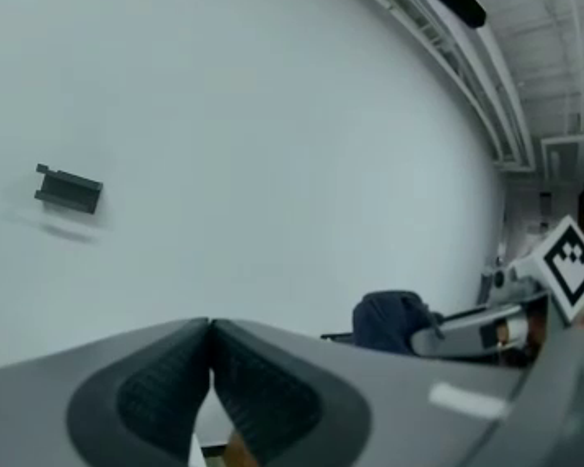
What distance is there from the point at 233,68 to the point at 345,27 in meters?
0.751

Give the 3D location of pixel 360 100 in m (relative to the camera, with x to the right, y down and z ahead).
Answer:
(0.363, -0.622, 1.129)

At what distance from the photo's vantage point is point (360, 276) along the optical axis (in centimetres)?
126.3

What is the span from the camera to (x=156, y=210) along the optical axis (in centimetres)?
66.0

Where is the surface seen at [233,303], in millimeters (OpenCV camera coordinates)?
(-201, 258, 870)

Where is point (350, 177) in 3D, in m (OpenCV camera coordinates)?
(0.271, -0.244, 1.129)

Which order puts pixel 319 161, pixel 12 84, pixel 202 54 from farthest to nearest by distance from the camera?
pixel 319 161
pixel 202 54
pixel 12 84

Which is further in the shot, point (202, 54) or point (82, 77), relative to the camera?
point (202, 54)

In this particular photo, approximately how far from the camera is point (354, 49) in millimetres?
1086

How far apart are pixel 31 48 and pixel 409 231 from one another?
75.70 inches

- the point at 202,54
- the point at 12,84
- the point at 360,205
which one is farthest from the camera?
the point at 360,205

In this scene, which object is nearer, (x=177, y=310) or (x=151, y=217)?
(x=151, y=217)

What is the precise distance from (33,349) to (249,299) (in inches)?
30.38

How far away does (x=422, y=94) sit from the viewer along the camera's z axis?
1.514 meters

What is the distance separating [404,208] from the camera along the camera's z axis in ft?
4.710

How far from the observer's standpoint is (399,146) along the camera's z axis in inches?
53.23

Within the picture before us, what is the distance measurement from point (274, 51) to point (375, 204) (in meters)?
0.842

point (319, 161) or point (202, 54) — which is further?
point (319, 161)

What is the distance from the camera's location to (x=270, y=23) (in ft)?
2.605

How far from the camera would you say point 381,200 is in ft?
4.234

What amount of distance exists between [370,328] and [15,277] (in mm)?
871

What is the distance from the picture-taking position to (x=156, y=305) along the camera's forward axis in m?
0.705

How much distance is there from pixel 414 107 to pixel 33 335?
2.141 m
